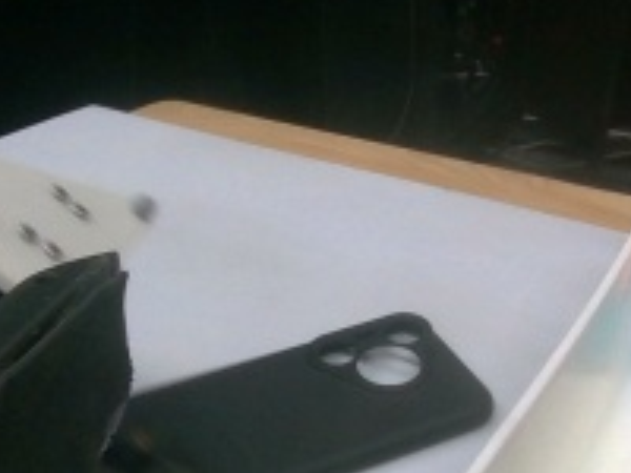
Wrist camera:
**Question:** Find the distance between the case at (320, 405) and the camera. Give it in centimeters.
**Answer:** 29.0 centimeters

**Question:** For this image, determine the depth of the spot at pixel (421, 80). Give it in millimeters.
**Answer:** 1604 millimeters

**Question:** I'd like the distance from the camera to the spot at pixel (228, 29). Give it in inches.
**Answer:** 63.9 inches

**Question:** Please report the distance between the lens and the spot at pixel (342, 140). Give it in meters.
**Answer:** 0.630 meters

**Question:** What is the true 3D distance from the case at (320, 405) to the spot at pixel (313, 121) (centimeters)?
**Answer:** 147.8 centimeters

